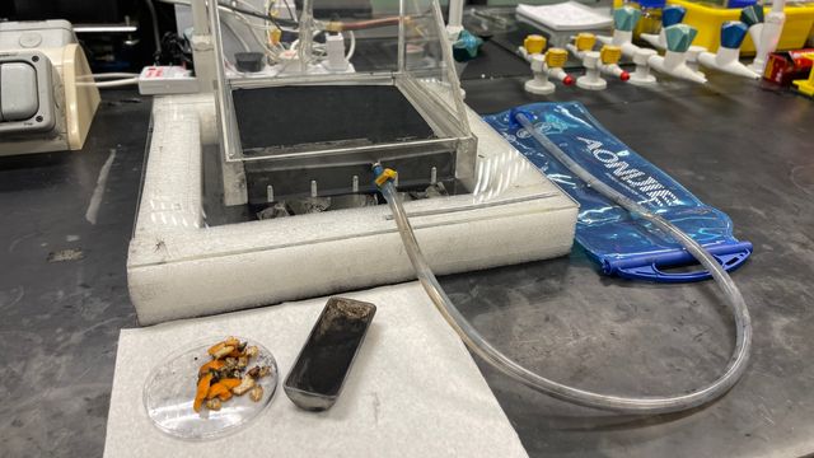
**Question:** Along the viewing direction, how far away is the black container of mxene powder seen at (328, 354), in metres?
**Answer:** 0.495

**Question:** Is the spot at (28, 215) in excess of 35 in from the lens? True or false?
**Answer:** False.

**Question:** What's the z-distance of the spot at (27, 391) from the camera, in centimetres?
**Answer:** 49.3

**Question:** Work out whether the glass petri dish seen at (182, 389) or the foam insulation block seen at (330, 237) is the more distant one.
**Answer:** foam insulation block

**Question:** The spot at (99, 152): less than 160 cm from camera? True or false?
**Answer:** True.

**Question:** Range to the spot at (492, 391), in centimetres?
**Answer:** 50.0

